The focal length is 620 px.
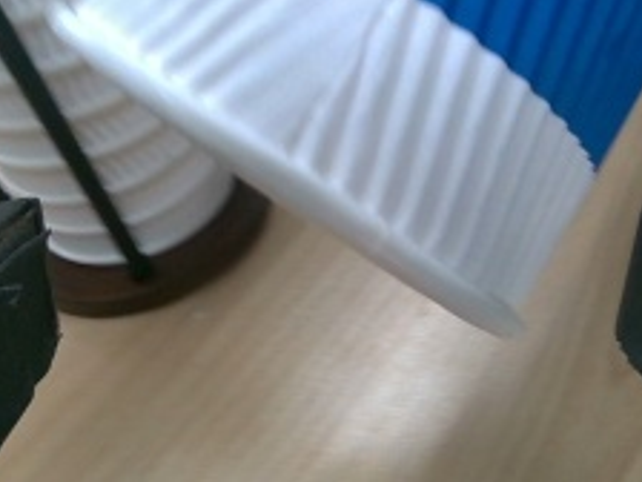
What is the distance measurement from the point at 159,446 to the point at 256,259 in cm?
7.2

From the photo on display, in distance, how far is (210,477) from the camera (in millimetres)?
171

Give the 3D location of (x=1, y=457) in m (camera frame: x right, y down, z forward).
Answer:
(-0.096, 0.065, 0.184)

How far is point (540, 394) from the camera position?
0.576ft

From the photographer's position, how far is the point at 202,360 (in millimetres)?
198

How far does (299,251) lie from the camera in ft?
0.73

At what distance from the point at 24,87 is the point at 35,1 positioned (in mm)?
21

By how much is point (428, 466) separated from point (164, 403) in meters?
0.08

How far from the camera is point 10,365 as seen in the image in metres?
0.08

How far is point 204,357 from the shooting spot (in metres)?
0.20

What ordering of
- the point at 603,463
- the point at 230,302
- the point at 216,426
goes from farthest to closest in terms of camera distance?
the point at 230,302
the point at 216,426
the point at 603,463

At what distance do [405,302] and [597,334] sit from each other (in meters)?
0.06

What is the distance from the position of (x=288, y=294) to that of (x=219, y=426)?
50 millimetres

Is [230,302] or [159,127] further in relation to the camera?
[230,302]

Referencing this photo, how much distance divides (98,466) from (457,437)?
0.10 meters

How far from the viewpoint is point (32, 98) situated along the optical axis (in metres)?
0.15

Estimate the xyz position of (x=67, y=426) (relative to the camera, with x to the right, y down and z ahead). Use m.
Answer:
(-0.078, 0.057, 0.188)

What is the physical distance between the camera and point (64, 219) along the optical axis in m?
0.20

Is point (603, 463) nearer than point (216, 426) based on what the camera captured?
Yes

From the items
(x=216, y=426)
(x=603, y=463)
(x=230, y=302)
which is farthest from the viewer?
(x=230, y=302)

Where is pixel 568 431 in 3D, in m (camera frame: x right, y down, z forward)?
(0.066, 0.051, 0.167)

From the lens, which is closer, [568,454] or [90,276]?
[568,454]

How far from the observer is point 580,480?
159mm
